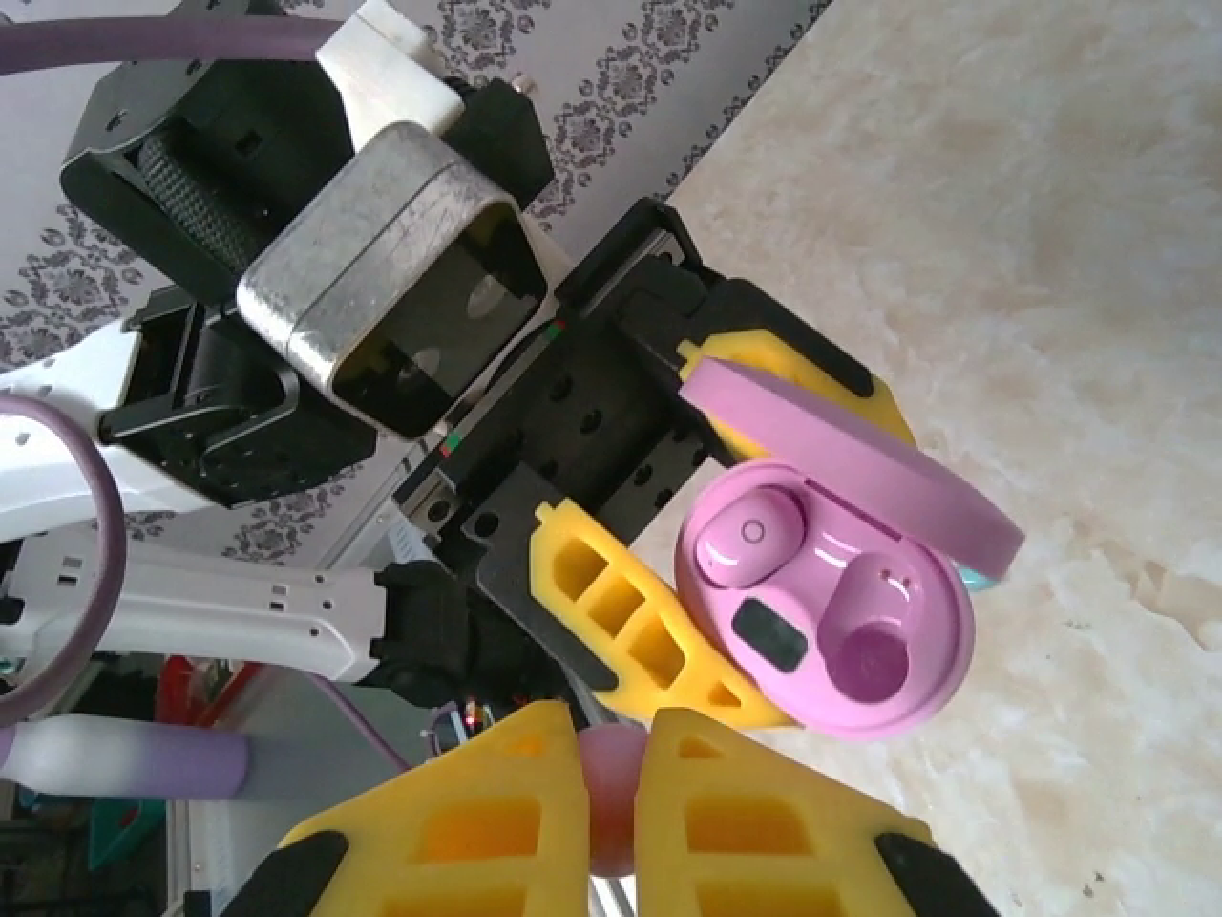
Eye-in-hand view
I'd like to know the width of the pink earbud at pixel (x=757, y=533). Report lengths in centimeters.
-> 1.5 centimetres
I'd like to know the width of the pink case at pixel (x=812, y=568).
[1] 3.4 centimetres
[2] 5.5 centimetres
[3] 2.0 centimetres
-> [2] 5.5 centimetres
Tell me how long the pink earbud at pixel (x=757, y=533) is, end to end. Report lengths in centimeters.
-> 2.2 centimetres
Range to the lid at pixel (x=875, y=472)?
[1] 9.9 centimetres
[2] 21.7 centimetres
[3] 4.5 centimetres
-> [1] 9.9 centimetres
Whats the length of the lid at pixel (x=875, y=472)
[1] 5.3 centimetres
[2] 2.6 centimetres
[3] 21.2 centimetres
[4] 10.6 centimetres
-> [1] 5.3 centimetres
Estimate depth: the pink earbud at pixel (x=757, y=533).
[1] 30.5 centimetres
[2] 13.9 centimetres
-> [2] 13.9 centimetres
